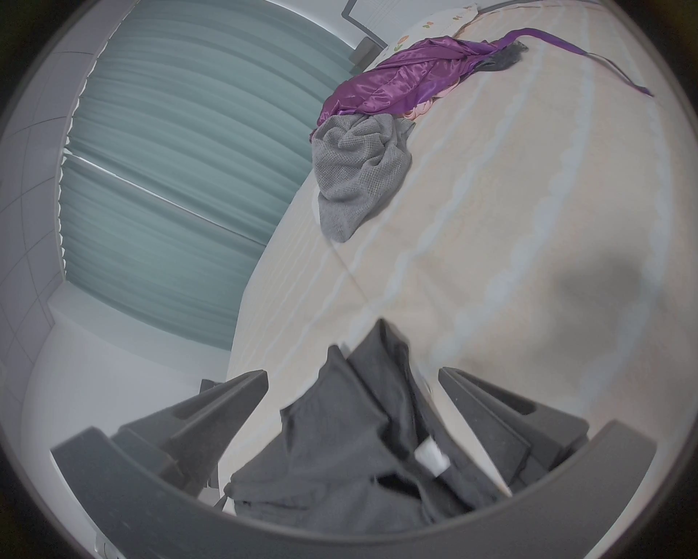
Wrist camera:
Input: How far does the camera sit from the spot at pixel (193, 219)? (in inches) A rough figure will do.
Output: Roughly 49 inches.
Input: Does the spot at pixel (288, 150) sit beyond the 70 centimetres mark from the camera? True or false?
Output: true
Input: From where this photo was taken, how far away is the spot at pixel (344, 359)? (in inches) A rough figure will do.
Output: Roughly 7 inches.
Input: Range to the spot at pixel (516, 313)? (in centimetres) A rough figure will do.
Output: 8 centimetres from the camera.
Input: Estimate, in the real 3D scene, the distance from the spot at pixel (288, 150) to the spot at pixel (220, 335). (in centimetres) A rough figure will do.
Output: roughly 220 centimetres
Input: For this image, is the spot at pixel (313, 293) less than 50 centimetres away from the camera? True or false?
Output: true
